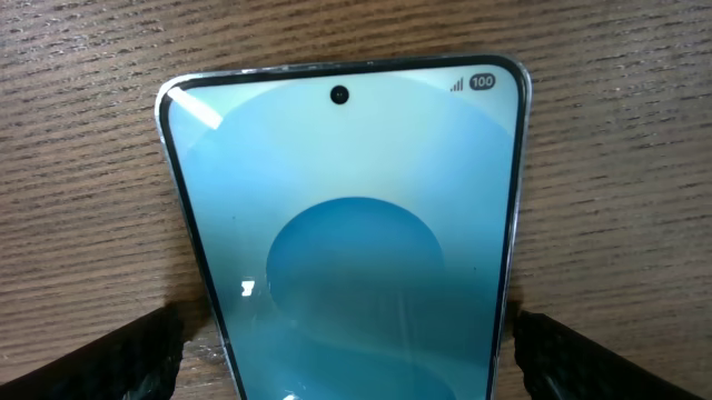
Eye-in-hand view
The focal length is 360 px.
> Are my finger tips less than 7 centimetres off from the phone at 345,162? (yes/no)
Yes.
